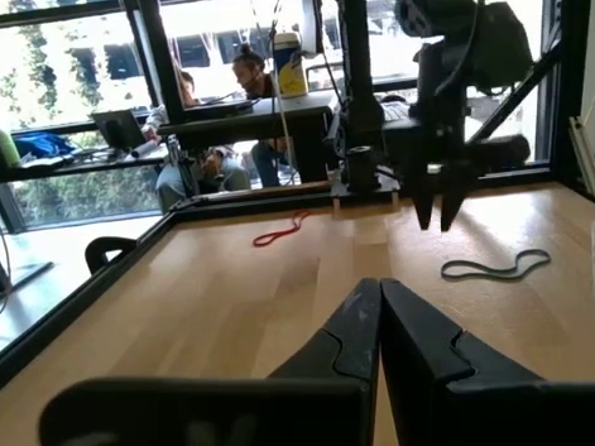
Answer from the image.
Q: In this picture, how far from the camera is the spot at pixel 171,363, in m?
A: 0.40 metres.
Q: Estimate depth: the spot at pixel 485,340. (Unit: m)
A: 0.34 metres.
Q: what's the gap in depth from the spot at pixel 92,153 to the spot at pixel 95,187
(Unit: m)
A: 1.35 metres.
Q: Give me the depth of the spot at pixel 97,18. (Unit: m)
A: 2.80 metres.
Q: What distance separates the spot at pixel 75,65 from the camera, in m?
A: 2.92 metres.
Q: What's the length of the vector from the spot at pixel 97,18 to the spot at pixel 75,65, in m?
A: 0.35 metres.
